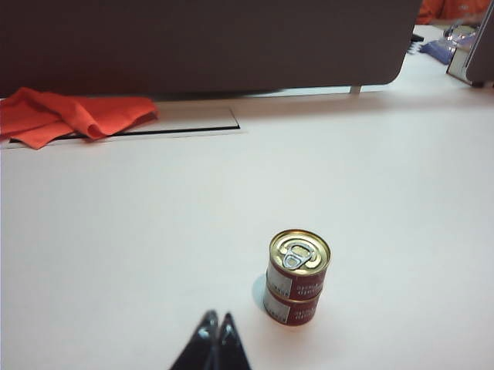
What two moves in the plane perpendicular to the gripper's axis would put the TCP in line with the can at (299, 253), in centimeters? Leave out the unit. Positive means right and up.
[4.7, -12.1]

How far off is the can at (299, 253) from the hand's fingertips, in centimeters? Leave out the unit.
21.8

